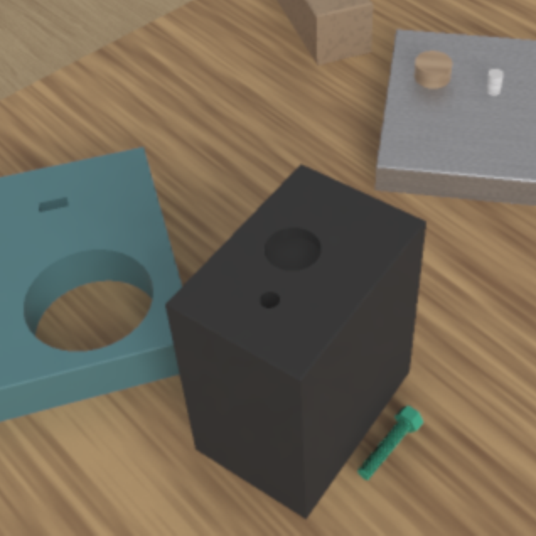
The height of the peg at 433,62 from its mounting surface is 8 mm.
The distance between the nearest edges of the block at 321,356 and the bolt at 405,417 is 5 mm.
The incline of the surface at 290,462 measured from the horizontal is 90°.
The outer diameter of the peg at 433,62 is 16 mm.
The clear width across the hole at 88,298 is 46 mm.
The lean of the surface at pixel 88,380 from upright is 0°.
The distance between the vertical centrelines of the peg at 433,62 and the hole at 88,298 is 184 mm.
